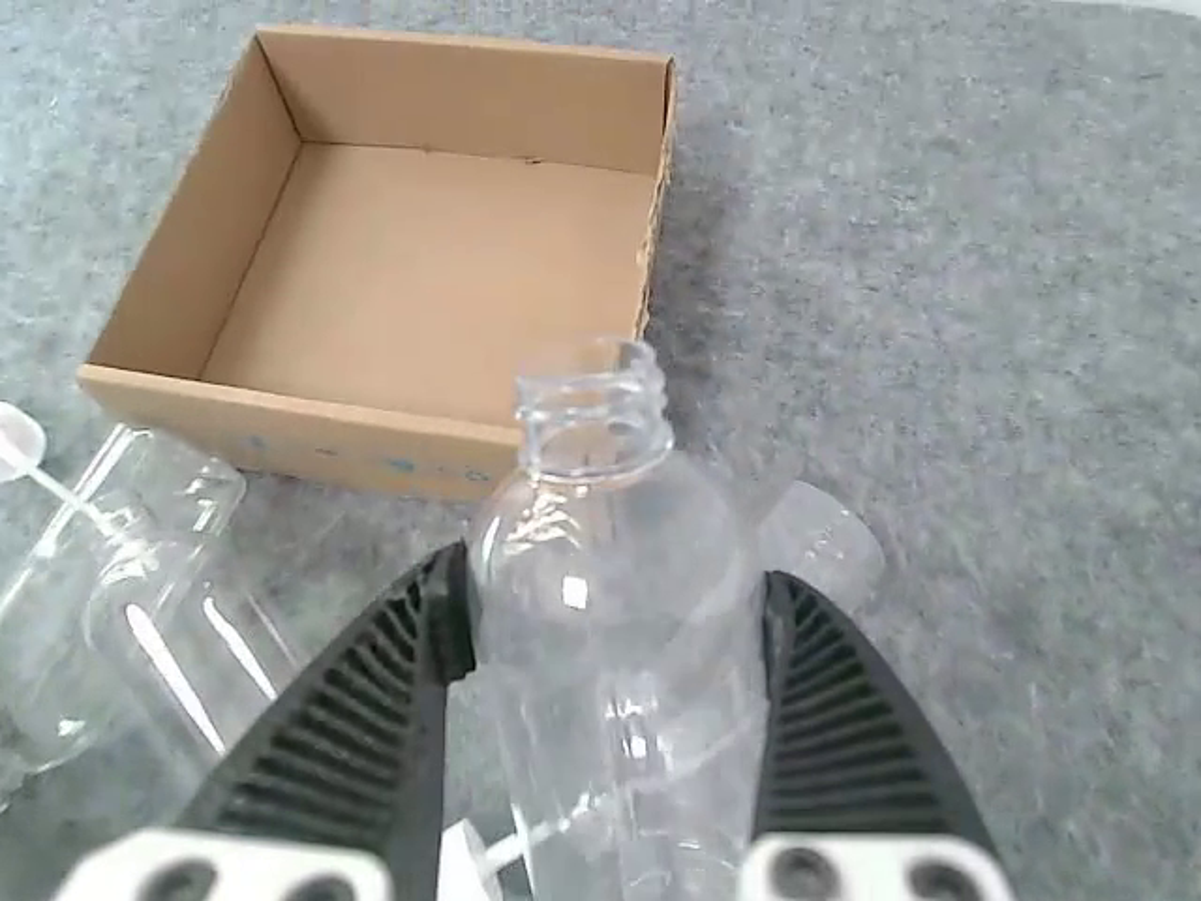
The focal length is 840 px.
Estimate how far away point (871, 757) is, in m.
0.09
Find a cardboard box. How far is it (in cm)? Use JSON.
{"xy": [402, 211], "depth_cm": 41.5}
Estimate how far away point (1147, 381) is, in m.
0.36
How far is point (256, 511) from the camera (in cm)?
34.2
